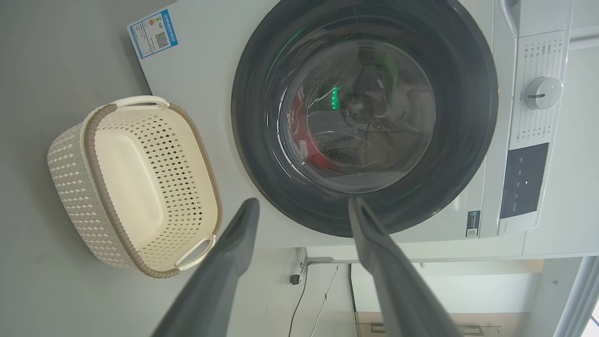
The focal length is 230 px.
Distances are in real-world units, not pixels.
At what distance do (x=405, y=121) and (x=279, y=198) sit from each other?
27.5cm

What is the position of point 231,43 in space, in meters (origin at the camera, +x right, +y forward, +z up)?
(-0.112, 0.368, 0.219)

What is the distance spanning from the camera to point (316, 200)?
478 mm

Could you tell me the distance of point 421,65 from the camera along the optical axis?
1.172 ft

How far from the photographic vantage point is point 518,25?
31.2 cm

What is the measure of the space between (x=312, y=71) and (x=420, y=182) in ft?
0.908

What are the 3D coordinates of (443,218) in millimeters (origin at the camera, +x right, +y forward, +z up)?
(287, 457, -81)

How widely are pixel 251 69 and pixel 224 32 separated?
74mm

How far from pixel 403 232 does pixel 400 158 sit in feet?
0.549

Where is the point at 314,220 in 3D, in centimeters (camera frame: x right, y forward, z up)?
(2.9, 47.6, -8.8)

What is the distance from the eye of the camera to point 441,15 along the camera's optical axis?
304 mm

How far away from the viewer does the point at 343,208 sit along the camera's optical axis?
0.470 metres

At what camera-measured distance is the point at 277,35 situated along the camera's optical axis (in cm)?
33.9

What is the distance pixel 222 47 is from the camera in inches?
14.66

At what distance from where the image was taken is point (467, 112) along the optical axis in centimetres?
34.8

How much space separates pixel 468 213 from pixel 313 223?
0.305 meters

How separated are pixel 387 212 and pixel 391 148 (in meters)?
0.124

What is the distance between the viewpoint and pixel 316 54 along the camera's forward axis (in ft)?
1.236
